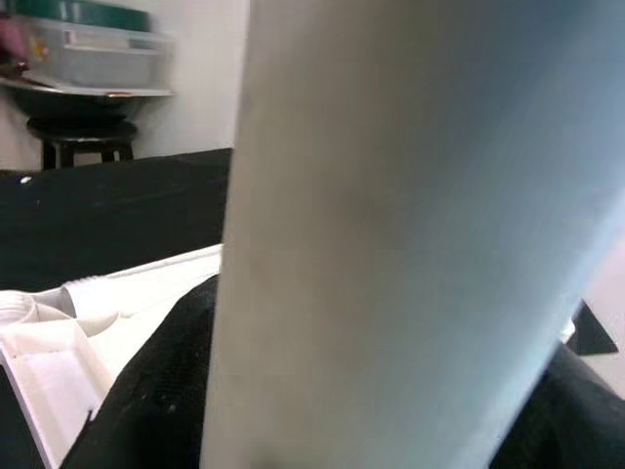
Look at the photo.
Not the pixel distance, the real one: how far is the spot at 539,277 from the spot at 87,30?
The direct distance between the spot at 539,277 and the spot at 87,30 works out to 93.8cm.
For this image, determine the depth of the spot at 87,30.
The spot at 87,30 appears at a camera distance of 76.1cm.
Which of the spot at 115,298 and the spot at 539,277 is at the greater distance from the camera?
Out of the spot at 115,298 and the spot at 539,277, the one further from the camera is the spot at 115,298.
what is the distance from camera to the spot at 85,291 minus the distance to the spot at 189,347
The offset in depth of the spot at 85,291 relative to the spot at 189,347 is 26.6cm.
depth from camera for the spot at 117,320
In this image, the depth of the spot at 117,320 is roughly 33.2cm.
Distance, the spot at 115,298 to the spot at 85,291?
A straight line from the spot at 115,298 to the spot at 85,291 would be 2.4cm long.
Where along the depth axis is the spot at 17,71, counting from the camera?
The camera sees the spot at 17,71 at a depth of 78.7cm.
